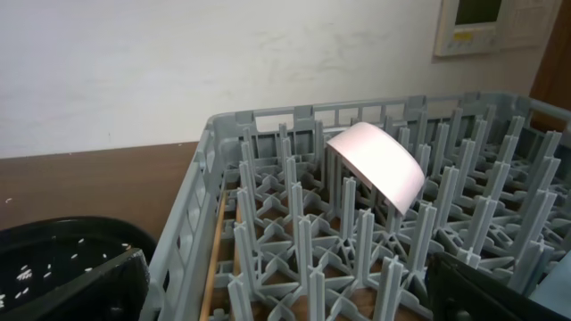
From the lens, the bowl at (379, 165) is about 29 cm away.
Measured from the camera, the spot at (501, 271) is 27 cm away.
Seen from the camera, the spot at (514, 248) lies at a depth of 30 cm.
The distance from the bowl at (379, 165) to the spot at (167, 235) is 21 cm.
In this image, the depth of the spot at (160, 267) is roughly 20 cm.
